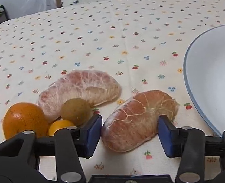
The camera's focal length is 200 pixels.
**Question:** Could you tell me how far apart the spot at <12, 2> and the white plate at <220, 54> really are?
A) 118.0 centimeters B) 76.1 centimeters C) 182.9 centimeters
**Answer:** C

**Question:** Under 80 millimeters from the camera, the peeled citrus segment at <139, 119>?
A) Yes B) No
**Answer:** B

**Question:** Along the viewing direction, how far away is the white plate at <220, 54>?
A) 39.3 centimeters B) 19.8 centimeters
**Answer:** B

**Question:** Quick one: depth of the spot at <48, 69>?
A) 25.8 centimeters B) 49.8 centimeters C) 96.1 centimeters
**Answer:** A

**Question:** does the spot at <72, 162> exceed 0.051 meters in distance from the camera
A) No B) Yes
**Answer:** B

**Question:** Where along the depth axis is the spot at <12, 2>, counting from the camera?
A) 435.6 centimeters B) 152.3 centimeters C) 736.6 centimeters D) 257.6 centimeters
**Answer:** B

